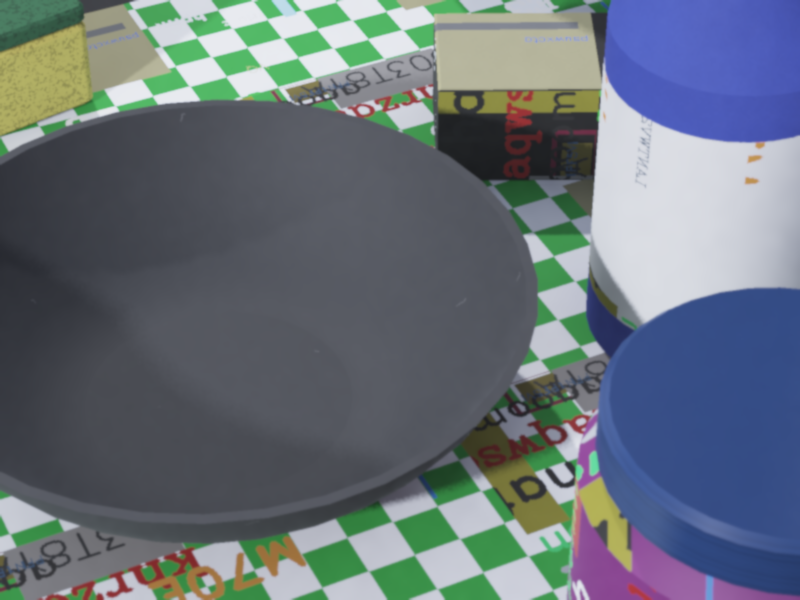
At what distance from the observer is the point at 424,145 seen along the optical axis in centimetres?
59.9

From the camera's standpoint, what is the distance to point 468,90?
635 millimetres

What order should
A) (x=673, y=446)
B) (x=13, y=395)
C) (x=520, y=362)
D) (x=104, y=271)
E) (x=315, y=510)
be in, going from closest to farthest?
(x=673, y=446), (x=315, y=510), (x=520, y=362), (x=13, y=395), (x=104, y=271)

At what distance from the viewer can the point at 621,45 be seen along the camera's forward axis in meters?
0.539

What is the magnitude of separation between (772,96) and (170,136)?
0.179m

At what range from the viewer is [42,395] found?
575 millimetres

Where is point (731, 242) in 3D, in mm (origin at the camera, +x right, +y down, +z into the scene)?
(84, -15, 552)

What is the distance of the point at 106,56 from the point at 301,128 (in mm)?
121

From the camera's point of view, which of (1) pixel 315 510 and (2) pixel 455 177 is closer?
(1) pixel 315 510

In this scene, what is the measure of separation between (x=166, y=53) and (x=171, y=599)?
238mm

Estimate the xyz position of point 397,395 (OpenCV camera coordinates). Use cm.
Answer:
(-0.1, 2.5, 57.5)

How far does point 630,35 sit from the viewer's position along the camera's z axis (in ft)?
1.761

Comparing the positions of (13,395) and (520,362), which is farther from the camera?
(13,395)

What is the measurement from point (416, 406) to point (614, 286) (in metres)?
0.063

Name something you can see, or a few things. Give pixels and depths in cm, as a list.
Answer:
- bowl (245, 317): 60.2 cm

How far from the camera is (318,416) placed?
57.2 cm

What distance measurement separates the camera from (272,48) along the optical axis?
71.2 cm

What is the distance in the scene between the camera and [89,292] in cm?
60.2
